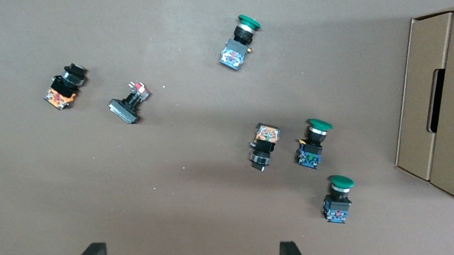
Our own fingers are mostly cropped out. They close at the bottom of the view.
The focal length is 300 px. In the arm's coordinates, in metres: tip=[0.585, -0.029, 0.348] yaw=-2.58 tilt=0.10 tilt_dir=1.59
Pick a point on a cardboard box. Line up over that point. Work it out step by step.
Cardboard box: pixel (426, 137)
Going straight down, the gripper lands at: (214, 136)
Error right in the picture ≈ 0.315 m
Error up in the picture ≈ 0.009 m
Picture right, in the arm's axes = (cos(yaw), sin(yaw)) = (cos(-2.58), sin(-2.58)) = (-0.846, -0.533)
Picture up, in the arm's axes = (-sin(yaw), cos(yaw)) = (0.533, -0.846)
Move = error right × picture right + error up × picture up = 0.315 × (-0.846, -0.533) + 0.009 × (0.533, -0.846) = (-0.262, -0.176) m
New position = tip + move = (0.585, -0.029) + (-0.262, -0.176) = (0.323, -0.205) m
Distance to move = √((-0.262)² + (-0.176)²) = 0.316 m
Lined up before moving (within 0.02 m)? 0.316 ≥ 0.02, so no
